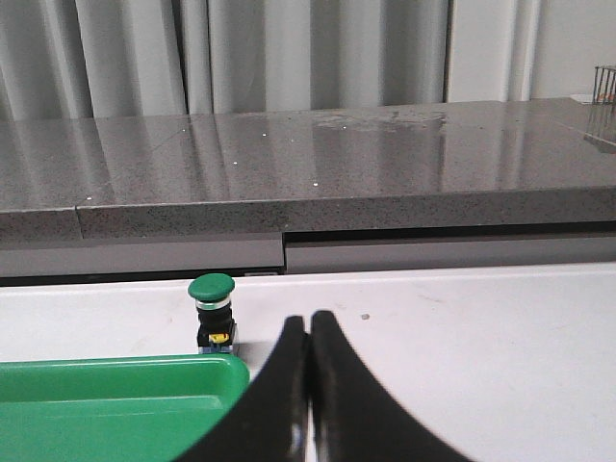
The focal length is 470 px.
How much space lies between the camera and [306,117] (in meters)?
1.01

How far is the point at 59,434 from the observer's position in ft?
1.16

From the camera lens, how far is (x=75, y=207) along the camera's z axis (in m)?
0.53

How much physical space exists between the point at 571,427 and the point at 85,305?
47.2 cm

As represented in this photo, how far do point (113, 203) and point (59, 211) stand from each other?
5.7cm

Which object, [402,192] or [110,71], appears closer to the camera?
[402,192]

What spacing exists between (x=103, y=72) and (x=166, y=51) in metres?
0.16

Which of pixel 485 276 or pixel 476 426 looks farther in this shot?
pixel 485 276

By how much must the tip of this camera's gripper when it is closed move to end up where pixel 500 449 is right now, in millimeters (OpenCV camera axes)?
(130, 124, 209)

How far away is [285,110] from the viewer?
3.764 ft

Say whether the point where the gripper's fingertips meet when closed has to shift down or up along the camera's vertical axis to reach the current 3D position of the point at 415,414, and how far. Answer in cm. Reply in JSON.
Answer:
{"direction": "down", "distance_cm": 11.4}

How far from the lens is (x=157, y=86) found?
1.10 m

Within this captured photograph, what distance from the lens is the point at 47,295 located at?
55.1 cm

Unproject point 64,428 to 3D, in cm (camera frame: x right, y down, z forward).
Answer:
(-18.0, 15.7, 36.0)

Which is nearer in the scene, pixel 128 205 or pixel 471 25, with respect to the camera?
pixel 128 205

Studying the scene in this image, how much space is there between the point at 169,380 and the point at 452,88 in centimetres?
95.6

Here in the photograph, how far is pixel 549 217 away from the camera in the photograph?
0.53 meters

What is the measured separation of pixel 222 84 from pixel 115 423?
0.87 metres

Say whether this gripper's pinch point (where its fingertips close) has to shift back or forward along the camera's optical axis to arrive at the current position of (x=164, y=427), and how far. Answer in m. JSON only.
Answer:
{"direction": "forward", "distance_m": 0.240}

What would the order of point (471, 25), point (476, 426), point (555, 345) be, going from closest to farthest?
point (476, 426) < point (555, 345) < point (471, 25)

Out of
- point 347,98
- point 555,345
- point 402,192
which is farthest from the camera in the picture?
point 347,98

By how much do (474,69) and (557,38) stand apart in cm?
18.7

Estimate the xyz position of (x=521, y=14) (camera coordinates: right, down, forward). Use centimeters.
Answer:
(46.9, -44.4, 103.7)

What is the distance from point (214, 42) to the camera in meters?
1.06

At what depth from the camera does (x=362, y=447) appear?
0.06 m

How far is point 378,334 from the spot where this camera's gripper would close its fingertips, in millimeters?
348

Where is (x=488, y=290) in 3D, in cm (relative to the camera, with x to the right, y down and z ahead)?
(19.8, 7.6, 51.5)
